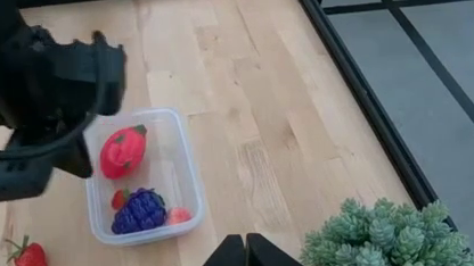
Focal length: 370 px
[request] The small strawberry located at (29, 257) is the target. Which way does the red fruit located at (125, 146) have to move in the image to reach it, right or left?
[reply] left
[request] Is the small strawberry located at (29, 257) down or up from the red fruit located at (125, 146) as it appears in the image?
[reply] down
